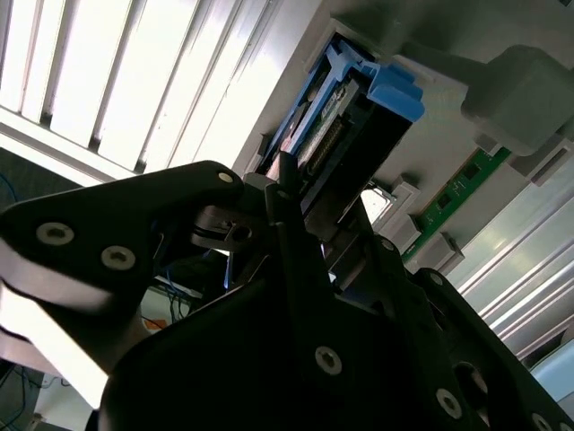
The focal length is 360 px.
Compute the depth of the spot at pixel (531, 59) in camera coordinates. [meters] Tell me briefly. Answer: 0.112 metres.
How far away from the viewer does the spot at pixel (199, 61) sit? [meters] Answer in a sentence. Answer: Its depth is about 0.253 metres.
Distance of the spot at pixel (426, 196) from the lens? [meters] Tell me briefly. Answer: Looks like 0.289 metres.
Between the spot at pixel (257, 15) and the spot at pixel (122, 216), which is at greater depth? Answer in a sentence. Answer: The spot at pixel (257, 15) is farther.
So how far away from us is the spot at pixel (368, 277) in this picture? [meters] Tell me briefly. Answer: 0.112 metres from the camera.
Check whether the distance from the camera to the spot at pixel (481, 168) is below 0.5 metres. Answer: yes
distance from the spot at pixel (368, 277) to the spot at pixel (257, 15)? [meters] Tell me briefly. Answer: Somewhere around 0.202 metres.
